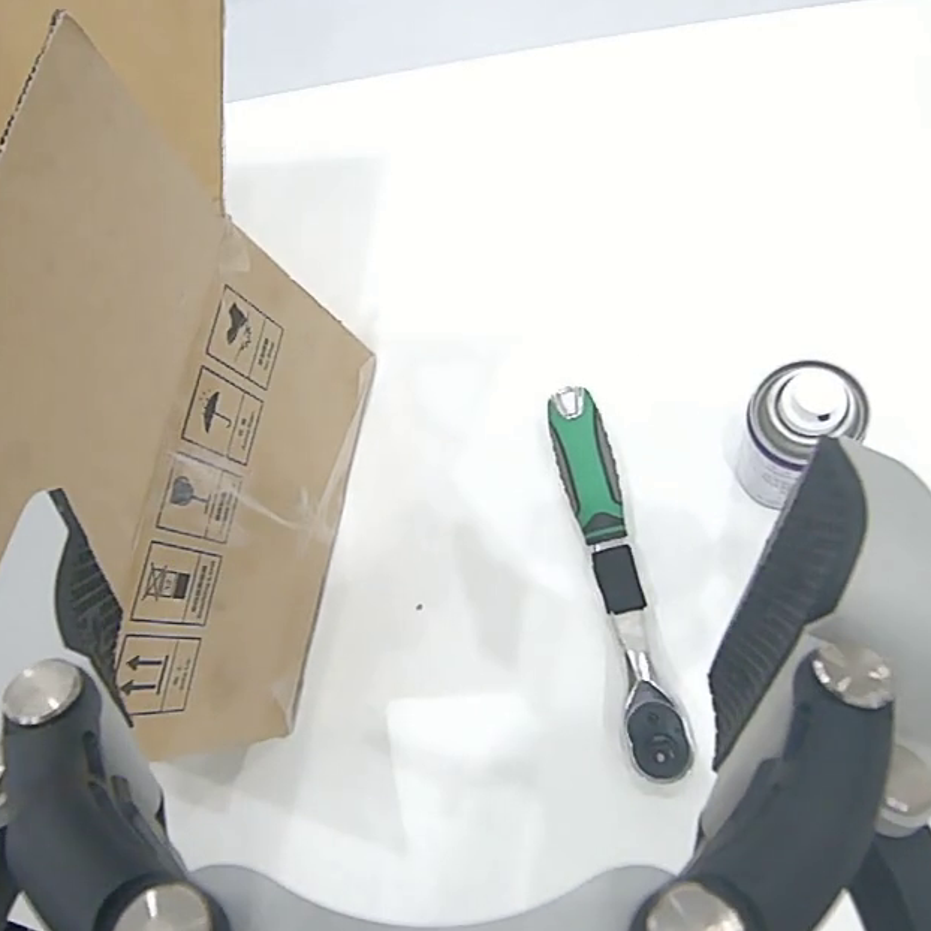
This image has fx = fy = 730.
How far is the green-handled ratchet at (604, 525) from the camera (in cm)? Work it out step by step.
True size ≈ 19.1 cm
Edges: (570, 386), (668, 781)
Size in pixels = √((668 − 570)² + (781 − 386)²) = 407 px
Depth = focal length × true size ÷ size in pixels = 730 × 19.1 ÷ 407 = 34.3 cm
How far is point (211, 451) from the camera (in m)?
0.32
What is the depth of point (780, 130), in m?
0.41
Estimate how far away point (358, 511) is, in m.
0.43
